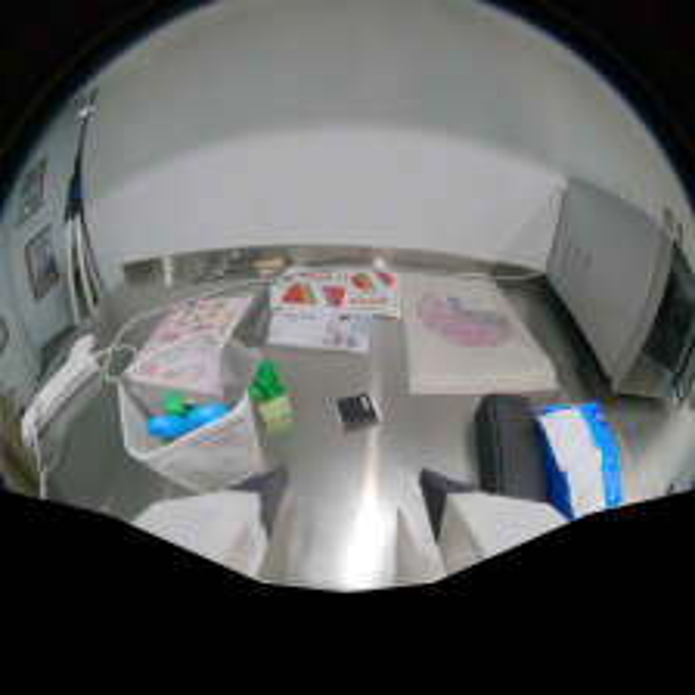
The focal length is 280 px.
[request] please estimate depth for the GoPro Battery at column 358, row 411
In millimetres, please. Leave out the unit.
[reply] 271
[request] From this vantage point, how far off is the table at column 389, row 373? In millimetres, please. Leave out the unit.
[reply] 330
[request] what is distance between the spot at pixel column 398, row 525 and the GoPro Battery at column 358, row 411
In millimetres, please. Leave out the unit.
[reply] 122
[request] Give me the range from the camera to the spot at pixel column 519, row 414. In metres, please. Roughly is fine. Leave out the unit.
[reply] 0.23
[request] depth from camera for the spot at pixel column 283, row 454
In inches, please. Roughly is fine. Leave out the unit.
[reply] 10
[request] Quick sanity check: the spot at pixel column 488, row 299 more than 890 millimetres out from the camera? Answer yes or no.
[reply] no
